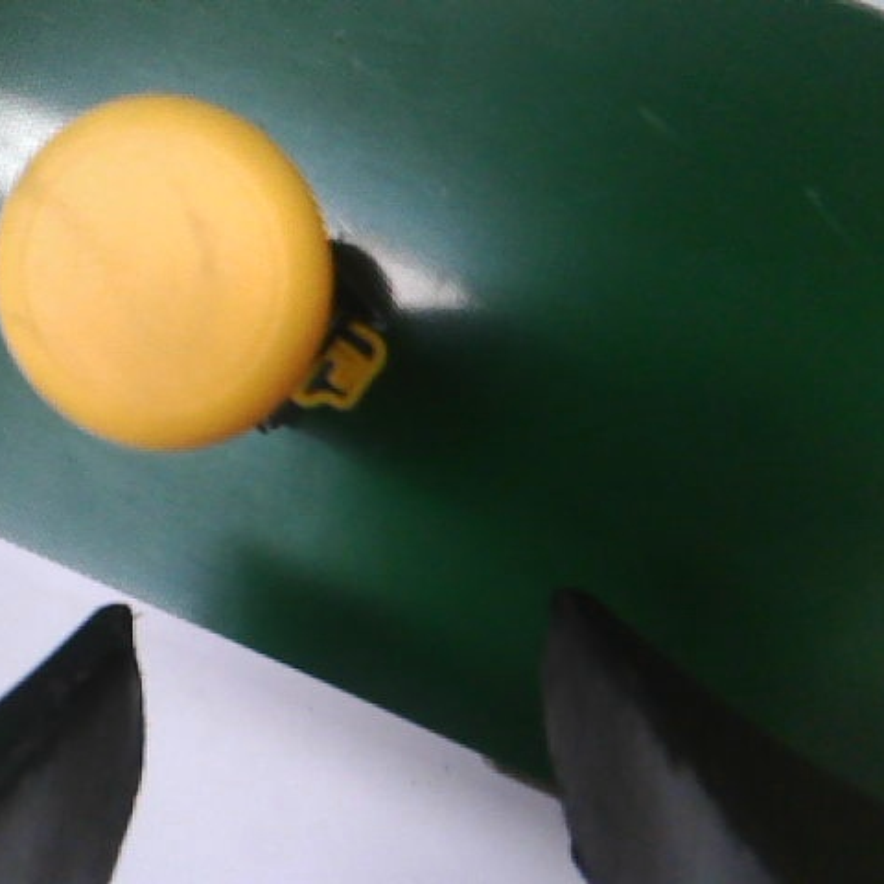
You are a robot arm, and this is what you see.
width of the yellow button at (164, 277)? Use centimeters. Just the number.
3.5
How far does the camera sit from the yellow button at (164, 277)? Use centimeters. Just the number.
8.9
